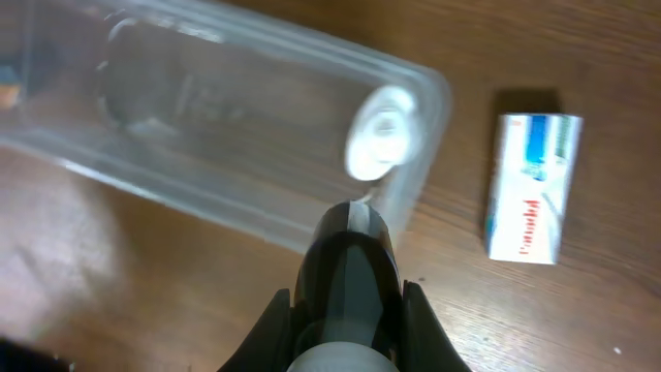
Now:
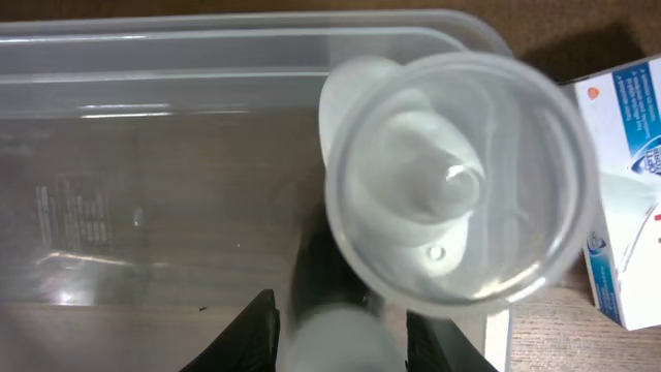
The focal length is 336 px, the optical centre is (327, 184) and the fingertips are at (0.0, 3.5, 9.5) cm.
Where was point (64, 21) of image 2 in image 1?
out of view
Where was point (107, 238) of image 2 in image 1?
[216, 119]
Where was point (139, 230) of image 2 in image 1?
[236, 120]
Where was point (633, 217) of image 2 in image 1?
[514, 198]
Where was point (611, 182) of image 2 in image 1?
[510, 175]
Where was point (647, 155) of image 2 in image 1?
[533, 166]
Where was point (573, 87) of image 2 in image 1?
[507, 116]
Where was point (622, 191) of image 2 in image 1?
[512, 182]
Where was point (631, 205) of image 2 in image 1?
[515, 191]
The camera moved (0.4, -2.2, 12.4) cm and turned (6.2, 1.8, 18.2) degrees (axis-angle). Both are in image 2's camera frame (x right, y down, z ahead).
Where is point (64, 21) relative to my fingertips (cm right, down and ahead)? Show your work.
In image 1: out of view, so can't triangulate
Estimated depth ≈ 17.7 cm
Right of the camera ≈ -14.0 cm
Down from the camera ≈ -8.7 cm
Offset = (right, down, depth) - fingertips = (-14.0, -8.7, 17.7) - (0.0, 3.5, 9.5) = (-14.0, -12.2, 8.2) cm
Would the fingertips close on that exact spot? no
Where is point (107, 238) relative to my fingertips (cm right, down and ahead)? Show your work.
In image 1: (216, 119)
Lens distortion: small
Corrected for the turn = (216, 119) rotated by (-6.2, -1.8, -18.2) degrees = (196, 194)
Disparity in x = 196 - 107 = 89 px
Pixels from centre = 196 - 327 = -131 px
Depth = (focal length * move right - pixels from centre * move ahead) / disparity = (336 * 0.4 - (-131) * 12.4) / 89 = (134.4 - (-1624.4)) / 89 = 1758.8 / 89 = 19.8 cm
Right of the camera = (x - centre x) * depth / focal length = (107 - 327) * 19.8 / 336 = -13.0 cm
Down from the camera = (y - centre y) * depth / focal length = (238 - 184) * 19.8 / 336 = 3.2 cm
Offset = (right, down, depth) - fingertips = (-13.0, 3.2, 19.8) - (0.0, 3.5, 9.5) = (-13.0, -0.3, 10.3) cm
Would the fingertips close on that exact spot? no
